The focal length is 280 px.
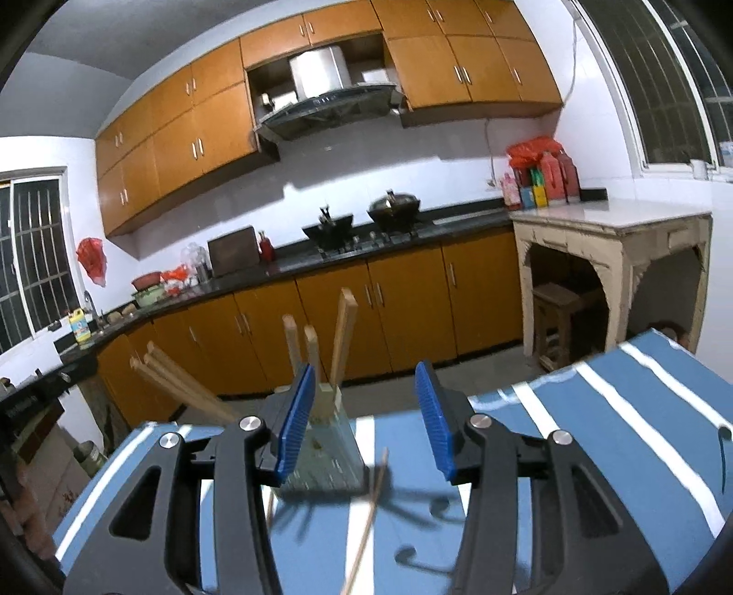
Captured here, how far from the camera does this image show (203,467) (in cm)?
6.3

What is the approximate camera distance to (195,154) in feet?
4.618

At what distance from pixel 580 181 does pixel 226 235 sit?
2579 mm

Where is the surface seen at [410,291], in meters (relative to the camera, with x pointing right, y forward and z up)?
(0.223, 1.420, 0.026)

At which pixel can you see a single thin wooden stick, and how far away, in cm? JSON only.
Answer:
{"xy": [372, 512], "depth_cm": 25.8}

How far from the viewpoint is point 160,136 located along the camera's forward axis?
4.443ft

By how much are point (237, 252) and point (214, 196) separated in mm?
509

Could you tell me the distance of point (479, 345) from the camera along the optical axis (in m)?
1.512

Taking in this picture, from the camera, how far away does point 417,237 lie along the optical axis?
1.365 m

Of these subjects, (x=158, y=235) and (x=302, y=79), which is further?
(x=158, y=235)

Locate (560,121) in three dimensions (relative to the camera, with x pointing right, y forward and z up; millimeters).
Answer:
(1365, 1335, 1231)

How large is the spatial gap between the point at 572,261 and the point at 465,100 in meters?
1.120

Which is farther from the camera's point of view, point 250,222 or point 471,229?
point 250,222

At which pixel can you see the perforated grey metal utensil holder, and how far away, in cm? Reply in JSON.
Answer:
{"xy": [328, 451], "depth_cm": 25.7}

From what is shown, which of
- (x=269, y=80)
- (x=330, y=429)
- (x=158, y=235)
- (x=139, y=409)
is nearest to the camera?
(x=330, y=429)

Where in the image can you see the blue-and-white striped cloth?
(603, 435)

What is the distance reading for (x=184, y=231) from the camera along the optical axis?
192.2 centimetres

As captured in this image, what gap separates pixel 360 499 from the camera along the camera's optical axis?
283 millimetres

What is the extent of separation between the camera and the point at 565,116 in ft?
4.135

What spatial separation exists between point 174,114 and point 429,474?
90.00 inches
